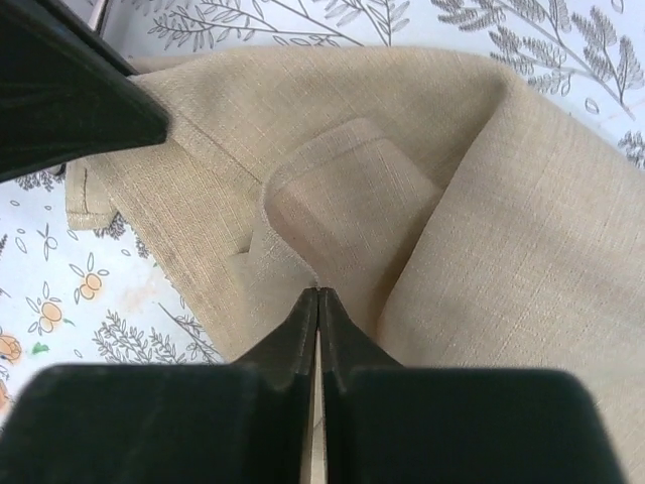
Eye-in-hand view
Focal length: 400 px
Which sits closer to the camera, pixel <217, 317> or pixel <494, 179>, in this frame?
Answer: pixel <494, 179>
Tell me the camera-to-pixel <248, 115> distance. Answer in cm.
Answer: 16.1 centimetres
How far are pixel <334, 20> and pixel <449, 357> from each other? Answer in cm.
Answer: 14.2 centimetres
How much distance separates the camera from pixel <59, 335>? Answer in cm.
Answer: 22.9 centimetres
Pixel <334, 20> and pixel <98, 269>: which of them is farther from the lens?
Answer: pixel <98, 269>
